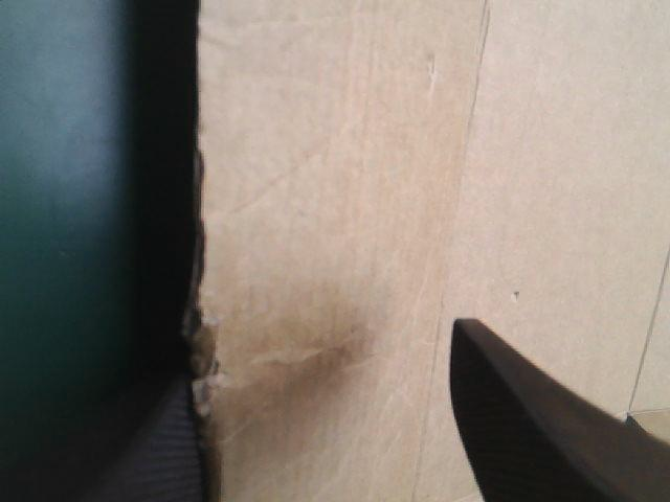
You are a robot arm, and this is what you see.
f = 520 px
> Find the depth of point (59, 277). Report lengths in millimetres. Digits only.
90
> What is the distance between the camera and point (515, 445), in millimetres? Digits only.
84
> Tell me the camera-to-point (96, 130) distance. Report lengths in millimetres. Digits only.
88
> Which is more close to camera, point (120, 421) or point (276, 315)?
point (120, 421)
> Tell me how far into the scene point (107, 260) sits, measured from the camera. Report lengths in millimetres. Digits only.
95
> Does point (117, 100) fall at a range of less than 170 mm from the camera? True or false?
true
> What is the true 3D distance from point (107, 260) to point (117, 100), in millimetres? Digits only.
29
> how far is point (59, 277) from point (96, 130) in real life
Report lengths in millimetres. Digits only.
26
